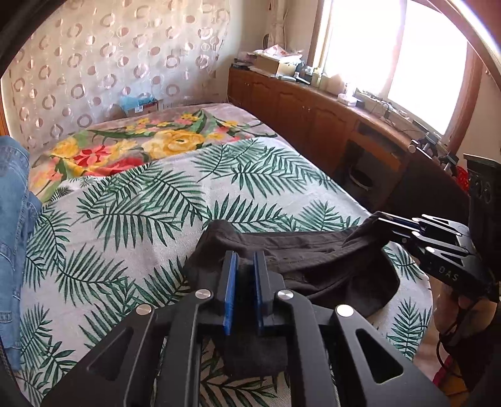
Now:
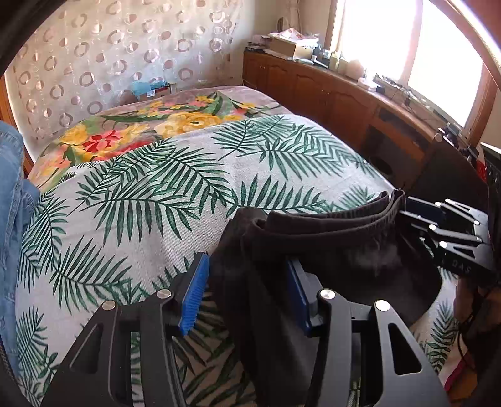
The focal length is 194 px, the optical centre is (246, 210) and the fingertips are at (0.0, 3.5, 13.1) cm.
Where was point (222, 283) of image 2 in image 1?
[197, 278]
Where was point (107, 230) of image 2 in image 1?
[106, 239]
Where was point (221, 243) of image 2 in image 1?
[196, 249]
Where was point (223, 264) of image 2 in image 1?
[198, 266]
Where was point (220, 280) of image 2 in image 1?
[195, 276]
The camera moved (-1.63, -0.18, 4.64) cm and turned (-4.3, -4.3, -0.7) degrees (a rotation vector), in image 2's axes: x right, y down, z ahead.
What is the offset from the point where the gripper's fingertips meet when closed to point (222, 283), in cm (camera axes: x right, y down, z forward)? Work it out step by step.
Match in image 1: (197, 278)
Lens distortion: small
With the camera's turn undone = (197, 278) rotated by (4.3, 4.3, 0.7) degrees = (212, 261)
Parallax in y = 261 − 283 = -22 px
Pixels from centre = 261 − 210 = 51 px
Depth = (focal length × move down − pixels from centre × move ahead) / parallax = (194 × (-0.18) − 51 × 4.64) / (-22) = (-34.92 − 236.64) / (-22) = -271.56 / (-22) = 12.3 cm
Right of the camera ≈ -1.6 cm
Down from the camera ≈ 4.9 cm
Offset = (right, down, depth) − fingertips = (-1.6, 4.9, 12.3) − (0.0, 3.5, 13.1) = (-1.6, 1.4, -0.8) cm
Is that point where the fingertips would close? maybe
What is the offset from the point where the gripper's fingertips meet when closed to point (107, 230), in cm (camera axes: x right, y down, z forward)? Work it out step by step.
Match in image 1: (106, 239)
Lens distortion: too large to triangulate
Estimated depth ≈ 15.5 cm
Right of the camera ≈ -13.7 cm
Down from the camera ≈ 2.0 cm
Offset = (right, down, depth) − fingertips = (-13.7, 2.0, 15.5) − (0.0, 3.5, 13.1) = (-13.7, -1.5, 2.4) cm
Is that point where the fingertips would close? no
